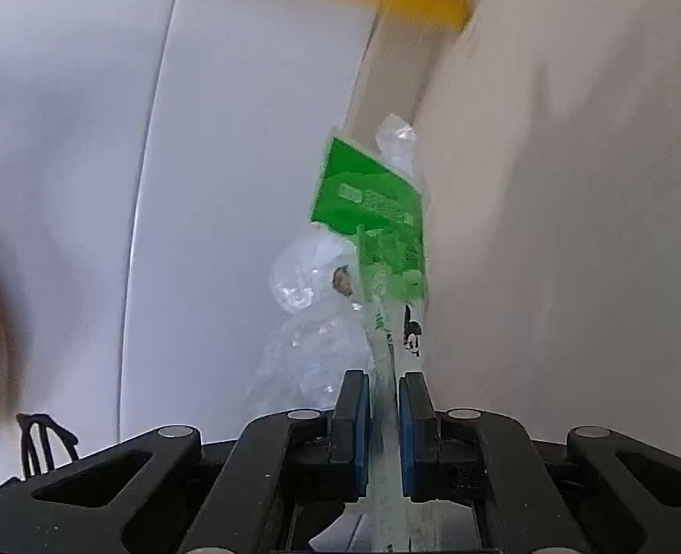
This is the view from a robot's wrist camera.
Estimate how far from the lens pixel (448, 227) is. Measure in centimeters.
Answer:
31.6
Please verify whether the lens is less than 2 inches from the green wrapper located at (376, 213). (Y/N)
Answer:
N
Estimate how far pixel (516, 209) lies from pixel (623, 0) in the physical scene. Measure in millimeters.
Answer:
102
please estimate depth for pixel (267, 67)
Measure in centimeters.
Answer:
36.9
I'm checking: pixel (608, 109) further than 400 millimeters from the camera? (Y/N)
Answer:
N
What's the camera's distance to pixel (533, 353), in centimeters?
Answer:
22.5
